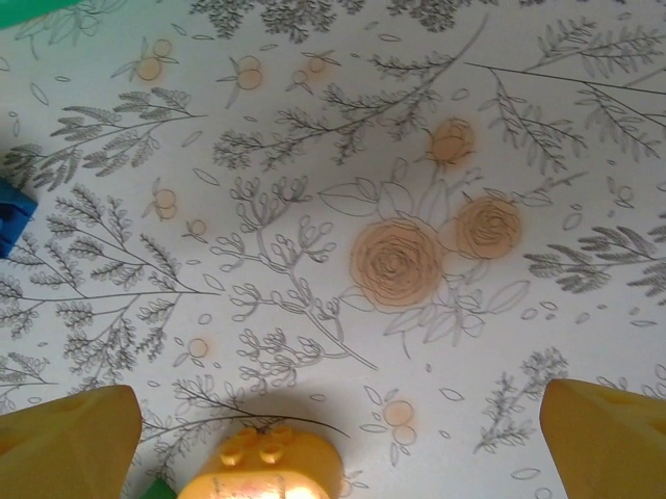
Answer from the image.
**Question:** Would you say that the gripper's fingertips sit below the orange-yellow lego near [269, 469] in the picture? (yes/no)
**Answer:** No.

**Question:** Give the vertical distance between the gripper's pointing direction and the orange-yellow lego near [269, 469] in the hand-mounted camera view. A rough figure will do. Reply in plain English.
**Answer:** Go 7 cm down.

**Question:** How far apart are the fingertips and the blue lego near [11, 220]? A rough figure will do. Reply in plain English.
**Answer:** It's 19 cm.

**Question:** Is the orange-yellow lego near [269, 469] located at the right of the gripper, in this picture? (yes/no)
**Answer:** no

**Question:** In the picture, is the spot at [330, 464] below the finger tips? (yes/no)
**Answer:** Yes.

